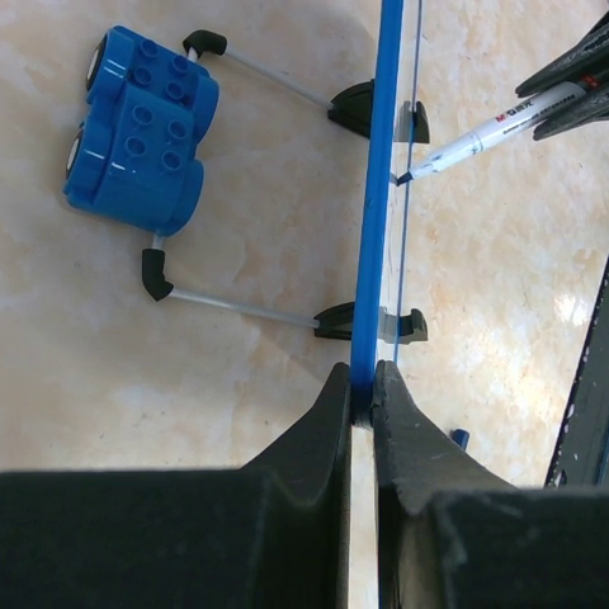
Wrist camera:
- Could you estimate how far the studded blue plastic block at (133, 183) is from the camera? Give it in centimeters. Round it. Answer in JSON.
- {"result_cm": 24}
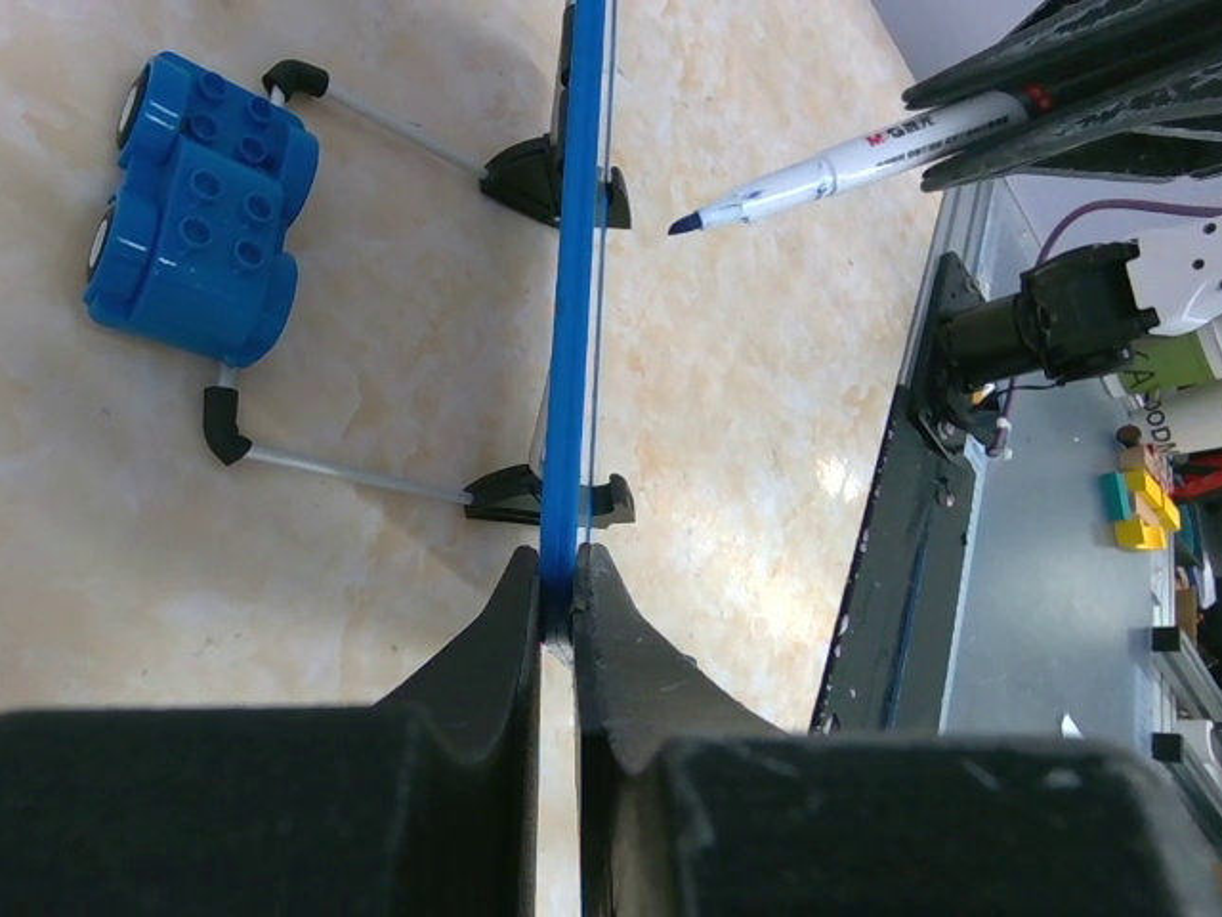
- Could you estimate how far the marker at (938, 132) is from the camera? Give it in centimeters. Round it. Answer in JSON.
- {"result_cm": 17}
